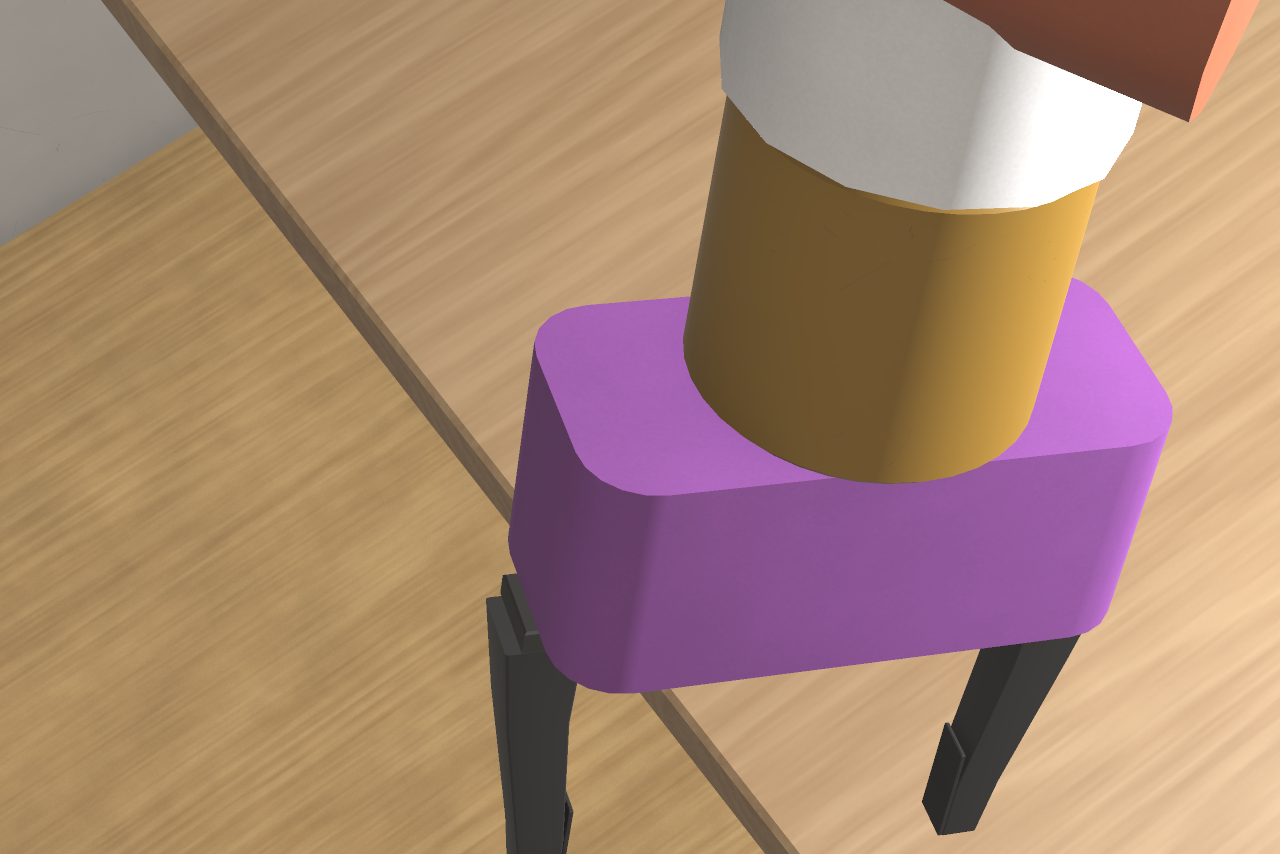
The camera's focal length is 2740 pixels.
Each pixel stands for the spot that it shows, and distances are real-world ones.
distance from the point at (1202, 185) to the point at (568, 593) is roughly 39 centimetres
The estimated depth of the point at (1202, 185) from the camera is 84 centimetres.
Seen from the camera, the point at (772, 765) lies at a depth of 76 centimetres.
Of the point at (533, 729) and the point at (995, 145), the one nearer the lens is the point at (995, 145).
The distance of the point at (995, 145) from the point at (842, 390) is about 6 centimetres.
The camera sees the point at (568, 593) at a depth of 51 centimetres.
